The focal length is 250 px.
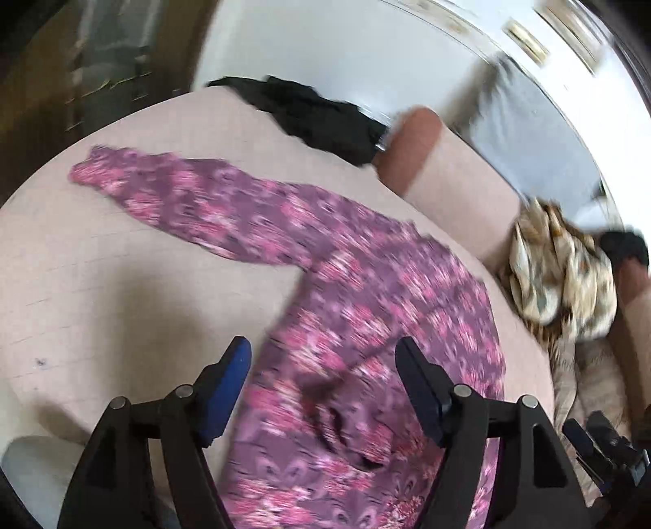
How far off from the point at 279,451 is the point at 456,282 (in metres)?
0.418

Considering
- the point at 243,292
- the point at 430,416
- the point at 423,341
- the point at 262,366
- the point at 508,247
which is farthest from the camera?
the point at 508,247

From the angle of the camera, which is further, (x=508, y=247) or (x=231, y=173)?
(x=508, y=247)

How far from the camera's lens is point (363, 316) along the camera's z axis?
1.000 feet

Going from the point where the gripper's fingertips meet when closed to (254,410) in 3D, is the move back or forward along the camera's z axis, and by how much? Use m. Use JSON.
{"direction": "forward", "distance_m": 0.057}

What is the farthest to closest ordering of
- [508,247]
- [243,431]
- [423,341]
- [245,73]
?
1. [245,73]
2. [508,247]
3. [423,341]
4. [243,431]

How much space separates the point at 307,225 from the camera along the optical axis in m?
0.351

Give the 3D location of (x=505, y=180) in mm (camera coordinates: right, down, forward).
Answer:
(544, -280, 570)

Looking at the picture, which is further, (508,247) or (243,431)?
(508,247)

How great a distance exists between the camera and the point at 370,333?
30.0 cm

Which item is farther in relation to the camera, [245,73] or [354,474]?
[245,73]

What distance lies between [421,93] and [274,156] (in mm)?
569

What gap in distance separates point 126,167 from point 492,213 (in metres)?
0.792

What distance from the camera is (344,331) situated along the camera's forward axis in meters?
0.281

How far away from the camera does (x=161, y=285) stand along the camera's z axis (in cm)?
22.1

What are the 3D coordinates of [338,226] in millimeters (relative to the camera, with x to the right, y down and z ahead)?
(22, -71, 372)

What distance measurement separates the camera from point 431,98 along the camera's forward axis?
0.604m

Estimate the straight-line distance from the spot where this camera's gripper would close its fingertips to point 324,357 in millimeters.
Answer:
134

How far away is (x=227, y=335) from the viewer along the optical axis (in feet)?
0.748

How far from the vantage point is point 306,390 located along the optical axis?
8.80 inches

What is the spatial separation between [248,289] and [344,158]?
0.388 metres

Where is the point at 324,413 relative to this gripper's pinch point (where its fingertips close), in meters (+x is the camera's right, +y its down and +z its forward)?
(0.001, 0.093, 0.073)

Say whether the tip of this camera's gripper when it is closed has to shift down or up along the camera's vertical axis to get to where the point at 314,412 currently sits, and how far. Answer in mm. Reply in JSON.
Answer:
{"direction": "down", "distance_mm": 96}

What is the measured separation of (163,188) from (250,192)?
129mm

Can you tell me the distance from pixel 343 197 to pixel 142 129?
430 millimetres

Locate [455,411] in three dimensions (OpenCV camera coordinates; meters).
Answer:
(0.043, 0.045, 0.065)

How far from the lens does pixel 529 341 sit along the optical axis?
50.8 centimetres
